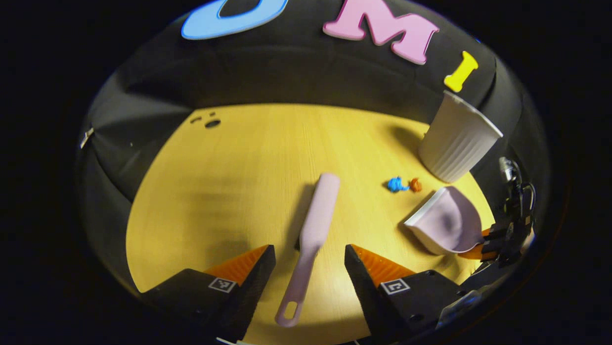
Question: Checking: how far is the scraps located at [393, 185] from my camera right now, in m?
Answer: 0.277 m.

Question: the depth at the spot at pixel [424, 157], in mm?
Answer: 362 mm.

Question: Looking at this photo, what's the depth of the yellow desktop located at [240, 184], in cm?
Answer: 26.0 cm.

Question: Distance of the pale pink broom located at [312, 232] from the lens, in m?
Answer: 0.164 m.

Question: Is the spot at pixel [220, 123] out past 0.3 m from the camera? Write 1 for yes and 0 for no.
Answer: 1

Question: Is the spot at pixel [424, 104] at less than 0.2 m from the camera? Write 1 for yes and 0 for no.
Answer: 0

